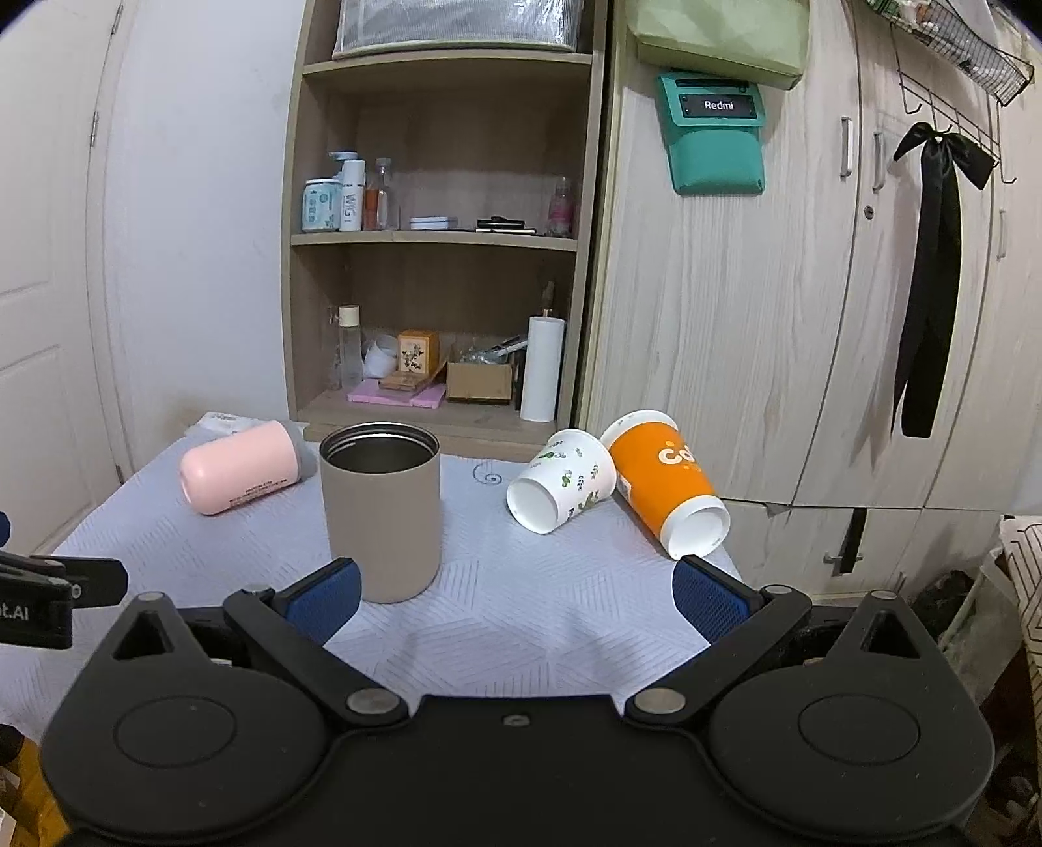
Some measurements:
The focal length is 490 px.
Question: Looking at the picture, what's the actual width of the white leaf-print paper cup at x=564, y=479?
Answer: Approximately 6 centimeters.

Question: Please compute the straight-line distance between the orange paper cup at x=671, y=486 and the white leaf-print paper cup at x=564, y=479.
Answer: My estimate is 9 centimeters.

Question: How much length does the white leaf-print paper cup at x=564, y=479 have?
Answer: I'd guess 10 centimeters.

